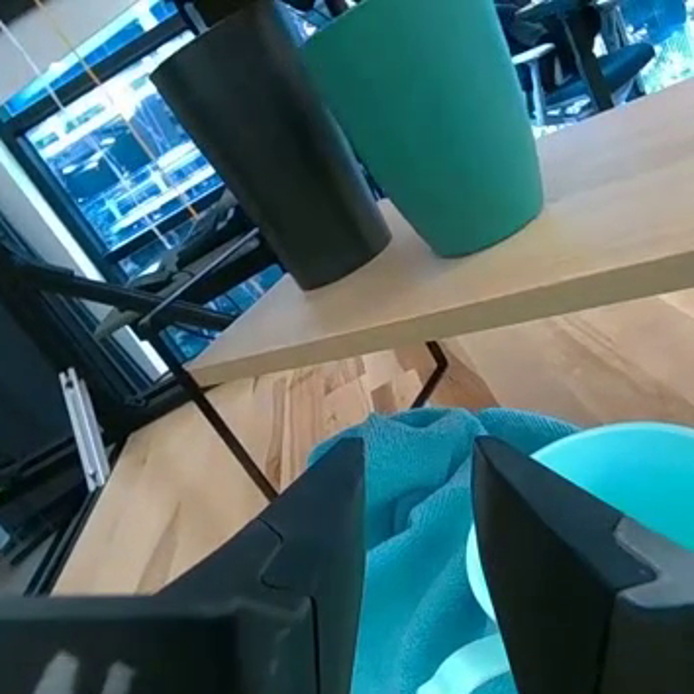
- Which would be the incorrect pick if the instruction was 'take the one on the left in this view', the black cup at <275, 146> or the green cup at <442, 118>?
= the green cup
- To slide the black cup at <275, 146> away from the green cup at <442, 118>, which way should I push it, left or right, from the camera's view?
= left
